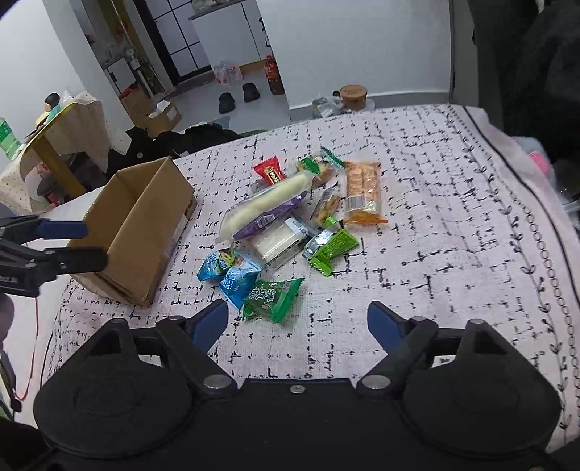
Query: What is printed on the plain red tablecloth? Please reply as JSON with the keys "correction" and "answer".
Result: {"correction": "The tablecloth is white rather than plain red.", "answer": "It has a dark repeating pattern printed on it."}
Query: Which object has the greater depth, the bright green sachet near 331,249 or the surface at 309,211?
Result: surface at 309,211
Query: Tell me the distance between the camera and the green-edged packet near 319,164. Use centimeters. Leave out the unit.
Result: 36.9
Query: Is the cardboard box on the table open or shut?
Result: The cardboard box is open.
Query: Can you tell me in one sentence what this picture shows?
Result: A black gripper is held over a table with a patterned white cloth, where colourful packets are piled beside a cardboard box.
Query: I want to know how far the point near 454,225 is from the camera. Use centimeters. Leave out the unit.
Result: 27.4
